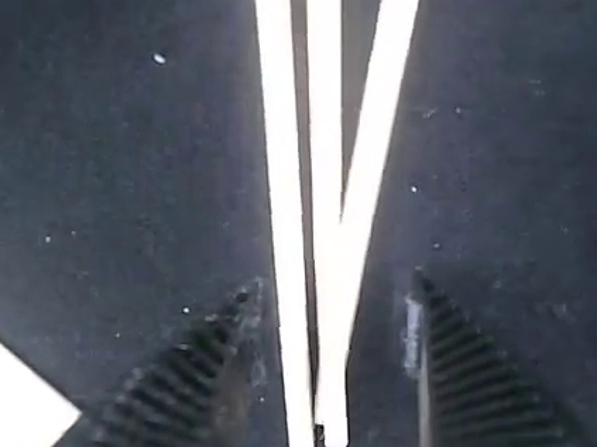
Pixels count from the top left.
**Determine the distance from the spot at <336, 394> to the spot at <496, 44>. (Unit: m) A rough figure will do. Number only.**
0.09

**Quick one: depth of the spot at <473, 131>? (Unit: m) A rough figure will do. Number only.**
0.12

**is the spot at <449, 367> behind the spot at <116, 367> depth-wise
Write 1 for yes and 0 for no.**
0

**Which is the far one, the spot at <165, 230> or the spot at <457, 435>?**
spot at <165, 230>

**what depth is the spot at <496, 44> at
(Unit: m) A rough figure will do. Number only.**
0.11

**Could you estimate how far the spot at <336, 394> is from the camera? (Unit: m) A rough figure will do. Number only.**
0.16

